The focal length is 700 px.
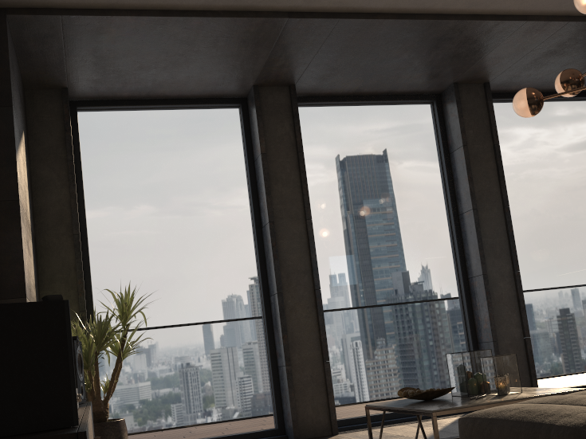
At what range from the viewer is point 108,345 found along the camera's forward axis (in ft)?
15.4

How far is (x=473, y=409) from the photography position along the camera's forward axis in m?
3.58

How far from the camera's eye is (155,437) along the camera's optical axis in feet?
18.2

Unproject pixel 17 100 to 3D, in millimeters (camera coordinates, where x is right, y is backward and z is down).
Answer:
(-1886, -4845, -812)

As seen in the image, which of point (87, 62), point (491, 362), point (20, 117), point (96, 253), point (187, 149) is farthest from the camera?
point (187, 149)

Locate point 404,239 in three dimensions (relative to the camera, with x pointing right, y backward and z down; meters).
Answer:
(1.03, -6.53, 0.19)

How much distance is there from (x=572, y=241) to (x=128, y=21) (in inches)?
185

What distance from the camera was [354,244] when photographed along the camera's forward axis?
6386 millimetres

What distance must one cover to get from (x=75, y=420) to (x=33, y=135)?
4268 mm

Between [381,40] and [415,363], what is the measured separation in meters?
2.80

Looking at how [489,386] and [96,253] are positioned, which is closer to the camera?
[489,386]

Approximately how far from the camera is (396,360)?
246 inches

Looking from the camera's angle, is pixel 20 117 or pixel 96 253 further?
pixel 96 253

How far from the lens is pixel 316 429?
5647 mm

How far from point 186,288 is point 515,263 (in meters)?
2.98

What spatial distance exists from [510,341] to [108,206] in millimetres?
3719

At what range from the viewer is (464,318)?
6520 millimetres

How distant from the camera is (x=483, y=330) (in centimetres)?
636

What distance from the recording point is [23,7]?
4543 mm

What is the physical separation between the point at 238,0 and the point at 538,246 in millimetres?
3856

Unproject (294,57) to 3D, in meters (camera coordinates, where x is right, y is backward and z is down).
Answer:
(0.01, -5.69, -1.28)

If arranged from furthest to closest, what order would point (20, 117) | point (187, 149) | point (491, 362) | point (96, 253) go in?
point (187, 149) > point (96, 253) > point (20, 117) > point (491, 362)

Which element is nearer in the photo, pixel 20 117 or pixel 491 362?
pixel 491 362
